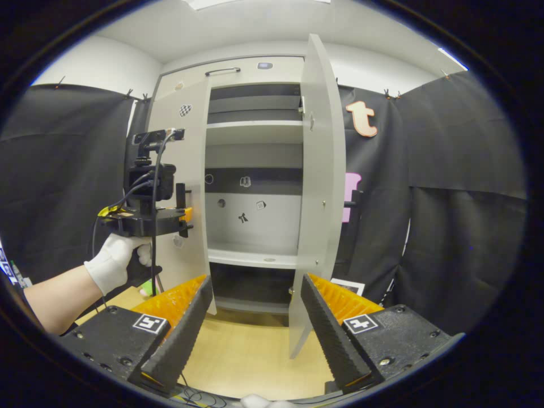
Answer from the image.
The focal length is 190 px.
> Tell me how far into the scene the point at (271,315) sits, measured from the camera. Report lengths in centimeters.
66.0
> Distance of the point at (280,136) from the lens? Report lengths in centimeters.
58.1
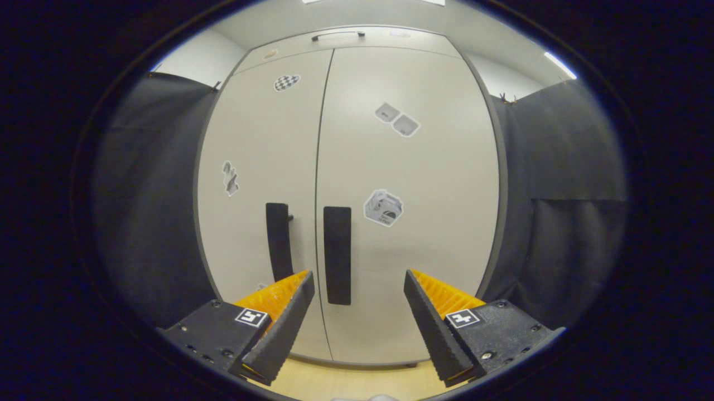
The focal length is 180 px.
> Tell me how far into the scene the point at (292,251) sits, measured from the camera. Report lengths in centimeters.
22.8
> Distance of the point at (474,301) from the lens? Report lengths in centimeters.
7.9
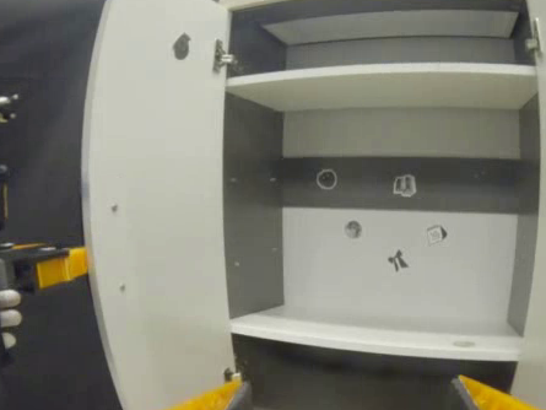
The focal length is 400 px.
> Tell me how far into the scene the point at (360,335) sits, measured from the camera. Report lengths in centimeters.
60.1
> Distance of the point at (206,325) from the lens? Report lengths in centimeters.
58.3
